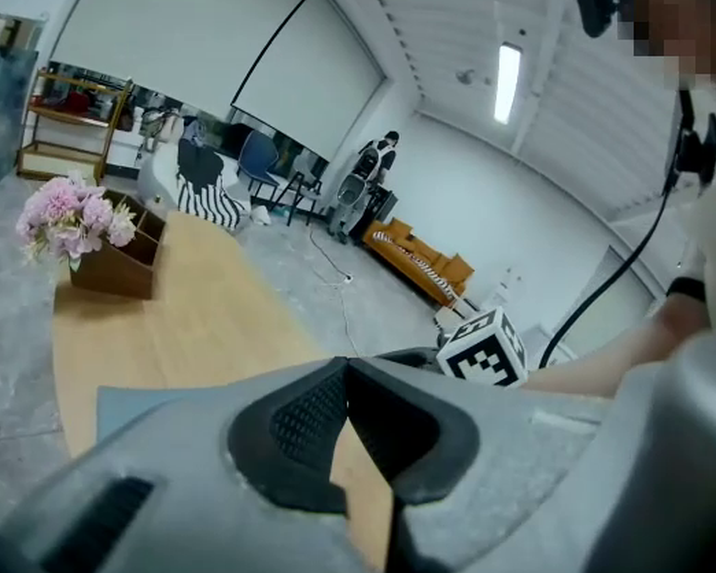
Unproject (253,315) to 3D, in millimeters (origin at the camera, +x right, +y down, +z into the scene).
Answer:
(-241, 73, 449)

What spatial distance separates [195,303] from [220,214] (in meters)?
1.28

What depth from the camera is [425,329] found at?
2261mm

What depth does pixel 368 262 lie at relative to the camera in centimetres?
295.7

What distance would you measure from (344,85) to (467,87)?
1724 mm

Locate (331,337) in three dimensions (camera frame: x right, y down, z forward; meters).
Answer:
(-0.169, 0.334, 1.324)

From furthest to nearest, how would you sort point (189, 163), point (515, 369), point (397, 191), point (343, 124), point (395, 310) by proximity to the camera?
point (397, 191) → point (343, 124) → point (395, 310) → point (189, 163) → point (515, 369)

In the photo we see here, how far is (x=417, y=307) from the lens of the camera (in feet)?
8.66

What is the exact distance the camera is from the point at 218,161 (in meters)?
1.47

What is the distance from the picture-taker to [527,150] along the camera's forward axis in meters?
2.30

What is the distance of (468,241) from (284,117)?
3258 millimetres

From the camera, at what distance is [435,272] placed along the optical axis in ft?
10.94

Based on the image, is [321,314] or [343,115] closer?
[321,314]

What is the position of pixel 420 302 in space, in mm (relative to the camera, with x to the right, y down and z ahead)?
(872, 231, 2875)

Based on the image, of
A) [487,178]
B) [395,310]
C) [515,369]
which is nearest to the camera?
[515,369]

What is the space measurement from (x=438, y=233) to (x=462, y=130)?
1947 mm

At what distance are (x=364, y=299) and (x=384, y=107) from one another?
295.2cm

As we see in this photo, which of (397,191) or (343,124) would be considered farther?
(397,191)

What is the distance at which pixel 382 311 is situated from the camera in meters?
2.02

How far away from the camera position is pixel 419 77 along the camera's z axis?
224.0 centimetres

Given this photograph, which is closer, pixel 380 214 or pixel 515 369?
pixel 515 369

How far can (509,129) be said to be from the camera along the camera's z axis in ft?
7.21

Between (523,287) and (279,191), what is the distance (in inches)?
149.58
